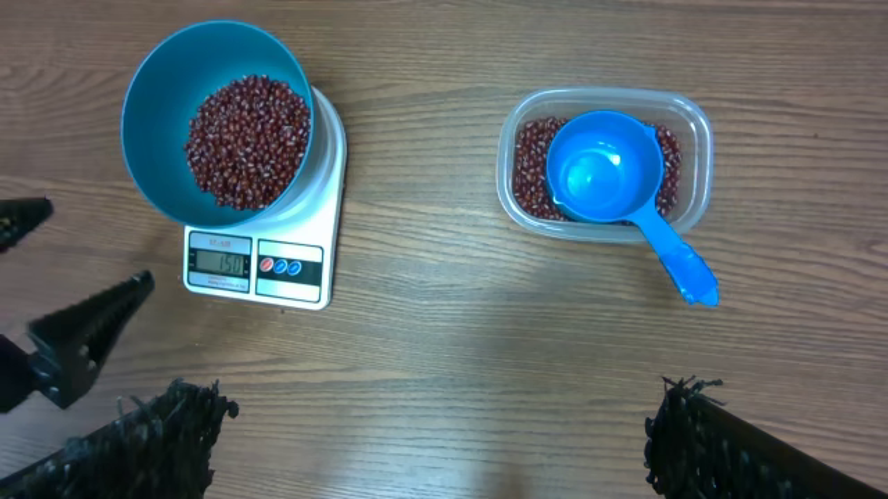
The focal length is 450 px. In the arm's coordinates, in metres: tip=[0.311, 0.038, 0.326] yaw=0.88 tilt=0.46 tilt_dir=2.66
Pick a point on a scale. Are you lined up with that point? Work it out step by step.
Scale: pixel (260, 262)
Going straight down, the gripper lands at: (477, 293)
Gap right in the picture ≈ -0.211 m
Gap up in the picture ≈ 0.027 m
Picture right, in the arm's axes = (cos(yaw), sin(yaw)) = (cos(0.88), sin(0.88)) = (0.637, 0.771)
Picture up, in the arm's axes = (-sin(yaw), cos(yaw)) = (-0.771, 0.637)
Move = gap right × picture right + gap up × picture up = -0.211 × (0.637, 0.771) + 0.027 × (-0.771, 0.637) = (-0.155, -0.145) m
New position = tip + move = (0.311, 0.038) + (-0.155, -0.145) = (0.156, -0.107) m
Length of the move = √((-0.155)² + (-0.145)²) = 0.212 m
Lined up (within 0.02 m)? 0.212 ≥ 0.02, so no
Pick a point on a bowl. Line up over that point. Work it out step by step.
Bowl: pixel (219, 50)
Going straight down, the gripper lands at: (477, 293)
Gap right in the picture ≈ -0.222 m
Gap up in the picture ≈ 0.210 m
Picture right, in the arm's axes = (cos(yaw), sin(yaw)) = (cos(0.88), sin(0.88)) = (0.637, 0.771)
Picture up, in the arm's axes = (-sin(yaw), cos(yaw)) = (-0.771, 0.637)
Move = gap right × picture right + gap up × picture up = -0.222 × (0.637, 0.771) + 0.210 × (-0.771, 0.637) = (-0.303, -0.037) m
New position = tip + move = (0.311, 0.038) + (-0.303, -0.037) = (0.008, 0.001) m
Length of the move = √((-0.303)² + (-0.037)²) = 0.305 m
Lined up to begin with (within 0.02 m)? 0.305 ≥ 0.02, so no
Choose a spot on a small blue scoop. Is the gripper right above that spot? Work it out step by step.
Small blue scoop: pixel (605, 157)
Going straight down, the gripper lands at: (477, 293)
Gap right in the picture ≈ 0.110 m
Gap up in the picture ≈ 0.122 m
Picture right, in the arm's axes = (cos(yaw), sin(yaw)) = (cos(0.88), sin(0.88)) = (0.637, 0.771)
Picture up, in the arm's axes = (-sin(yaw), cos(yaw)) = (-0.771, 0.637)
Move = gap right × picture right + gap up × picture up = 0.110 × (0.637, 0.771) + 0.122 × (-0.771, 0.637) = (-0.024, 0.163) m
New position = tip + move = (0.311, 0.038) + (-0.024, 0.163) = (0.287, 0.201) m
Length of the move = √((-0.024)² + 0.163²) = 0.165 m
Lined up (within 0.02 m)? 0.165 ≥ 0.02, so no
